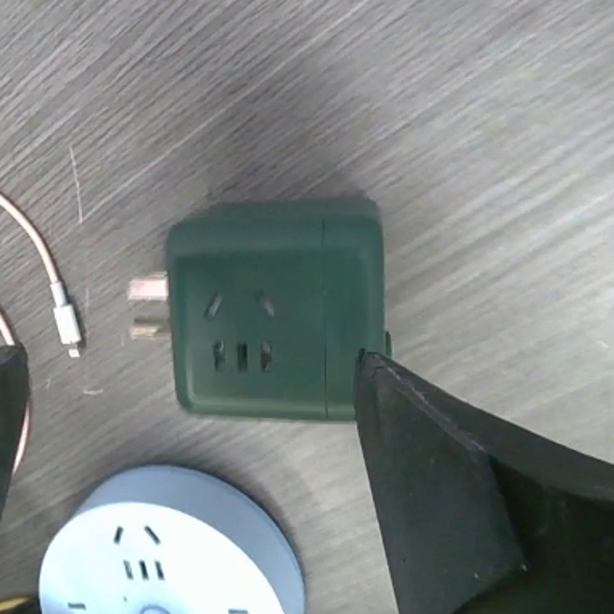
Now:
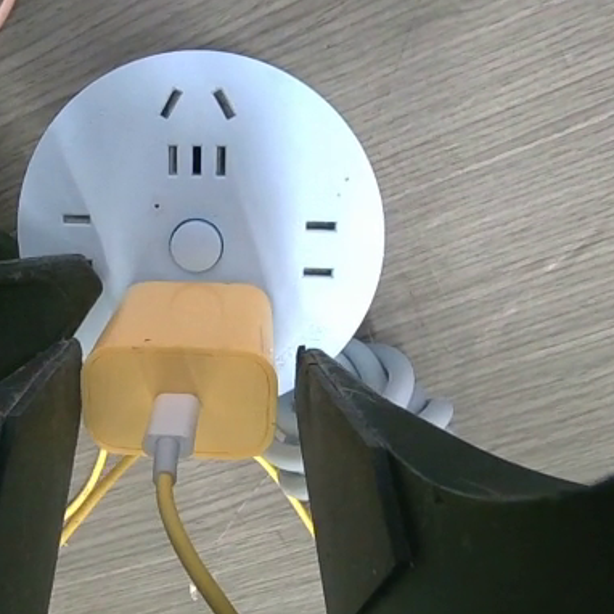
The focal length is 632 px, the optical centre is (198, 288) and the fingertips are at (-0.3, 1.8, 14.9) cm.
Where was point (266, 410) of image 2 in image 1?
out of view
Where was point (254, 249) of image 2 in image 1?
out of view
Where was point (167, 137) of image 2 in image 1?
[121, 556]
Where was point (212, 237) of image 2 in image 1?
out of view
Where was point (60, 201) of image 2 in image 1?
[63, 597]
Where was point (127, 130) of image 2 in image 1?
[95, 553]
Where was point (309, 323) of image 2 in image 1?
out of view
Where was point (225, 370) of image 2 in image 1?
out of view
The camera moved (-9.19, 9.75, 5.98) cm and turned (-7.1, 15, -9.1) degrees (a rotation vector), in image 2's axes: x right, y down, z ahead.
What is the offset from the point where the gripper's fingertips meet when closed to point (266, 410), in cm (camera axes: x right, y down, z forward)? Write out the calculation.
Match in image 1: out of view, so can't triangulate
Estimated depth ~ 13.3 cm
Right of the camera = (x - centre x) * depth / focal length = (266 - 198) * 13.3 / 632 = 1.4 cm
Down from the camera = (y - centre y) * depth / focal length = (410 - 288) * 13.3 / 632 = 2.6 cm
Offset = (right, down, depth) - fingertips = (1.4, 2.6, 13.3) - (-0.3, 1.8, 14.9) = (1.7, 0.8, -1.6) cm
Between the fingers? yes
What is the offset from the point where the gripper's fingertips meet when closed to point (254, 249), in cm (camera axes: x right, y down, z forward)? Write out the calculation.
Match in image 1: out of view, so can't triangulate
Estimated depth ~ 16.7 cm
Right of the camera = (x - centre x) * depth / focal length = (254 - 198) * 16.7 / 632 = 1.5 cm
Down from the camera = (y - centre y) * depth / focal length = (249 - 288) * 16.7 / 632 = -1.0 cm
Offset = (right, down, depth) - fingertips = (1.5, -1.0, 16.7) - (-0.3, 1.8, 14.9) = (1.8, -2.8, 1.8) cm
Between the fingers? no
